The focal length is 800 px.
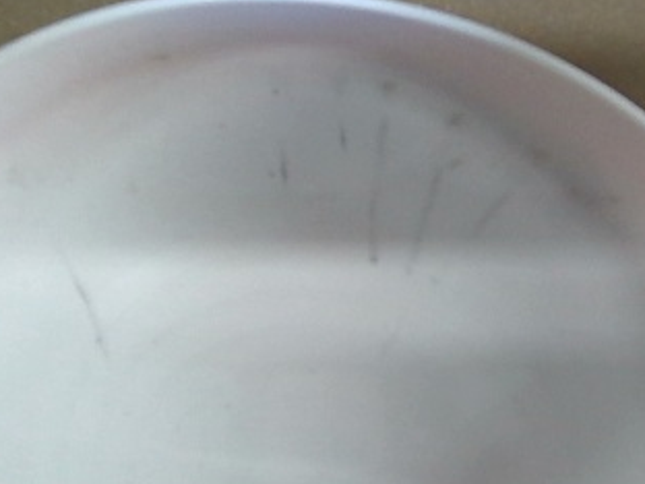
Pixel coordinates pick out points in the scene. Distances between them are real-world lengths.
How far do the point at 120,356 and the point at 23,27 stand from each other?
0.057 meters

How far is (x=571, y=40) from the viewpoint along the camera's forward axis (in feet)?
0.418

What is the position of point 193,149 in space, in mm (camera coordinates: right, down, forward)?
(-21, -15, 137)

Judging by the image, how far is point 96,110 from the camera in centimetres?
13.3

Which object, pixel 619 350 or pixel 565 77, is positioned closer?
pixel 565 77

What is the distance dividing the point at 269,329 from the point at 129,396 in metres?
0.030

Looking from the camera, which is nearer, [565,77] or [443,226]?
[565,77]

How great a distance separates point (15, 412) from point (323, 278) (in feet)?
0.214

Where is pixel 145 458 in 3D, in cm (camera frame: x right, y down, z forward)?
(-3.4, 4.2, 15.5)

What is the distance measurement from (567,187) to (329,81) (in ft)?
0.136

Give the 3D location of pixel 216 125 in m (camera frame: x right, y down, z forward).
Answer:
(-0.017, -0.018, 0.135)

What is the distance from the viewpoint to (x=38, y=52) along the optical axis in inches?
4.79

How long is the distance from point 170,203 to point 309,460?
54mm

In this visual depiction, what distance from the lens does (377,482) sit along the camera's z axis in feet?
0.493

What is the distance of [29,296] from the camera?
14.9 centimetres

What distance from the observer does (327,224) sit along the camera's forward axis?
13.8 centimetres

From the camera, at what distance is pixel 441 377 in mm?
143

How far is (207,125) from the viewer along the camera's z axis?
135 mm

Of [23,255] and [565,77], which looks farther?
[23,255]

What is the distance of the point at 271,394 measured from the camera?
0.149 meters

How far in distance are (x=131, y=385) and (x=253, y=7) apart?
0.240 ft
